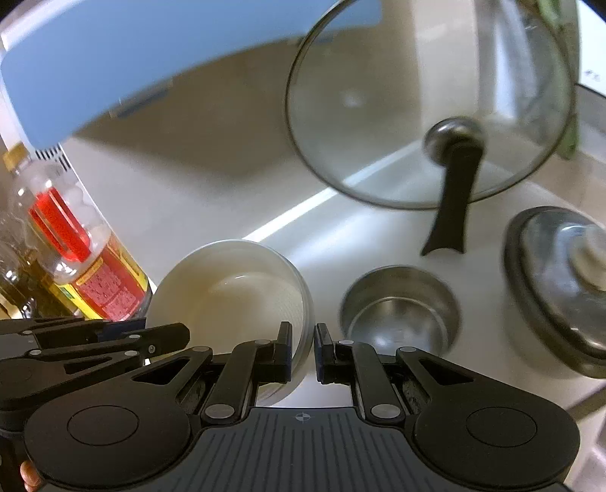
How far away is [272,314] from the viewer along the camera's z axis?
0.562 ft

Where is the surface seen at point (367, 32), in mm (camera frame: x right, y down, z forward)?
(91, -292, 266)

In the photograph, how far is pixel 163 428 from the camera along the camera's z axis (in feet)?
0.15

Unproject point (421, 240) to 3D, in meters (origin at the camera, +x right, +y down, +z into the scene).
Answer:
(0.163, -0.027, 0.345)

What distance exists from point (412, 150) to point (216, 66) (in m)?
0.34

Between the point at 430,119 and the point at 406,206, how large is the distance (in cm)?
17.3

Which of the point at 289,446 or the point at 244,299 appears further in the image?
the point at 244,299

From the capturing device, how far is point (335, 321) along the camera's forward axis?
29.5 cm

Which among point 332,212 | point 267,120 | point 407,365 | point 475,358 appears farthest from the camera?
point 332,212

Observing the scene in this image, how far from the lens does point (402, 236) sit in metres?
0.36

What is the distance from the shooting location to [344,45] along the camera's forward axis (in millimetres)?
261

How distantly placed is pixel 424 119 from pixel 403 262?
0.27 m

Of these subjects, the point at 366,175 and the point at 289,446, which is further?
the point at 366,175

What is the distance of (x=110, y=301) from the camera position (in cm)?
30.6

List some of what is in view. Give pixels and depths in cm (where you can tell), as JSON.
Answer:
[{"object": "counter", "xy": [340, 235], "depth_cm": 38.4}, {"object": "glass lid", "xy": [427, 106]}]

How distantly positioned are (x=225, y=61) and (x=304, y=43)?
8.0cm

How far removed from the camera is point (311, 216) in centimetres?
35.8

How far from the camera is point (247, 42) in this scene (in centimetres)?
14.8
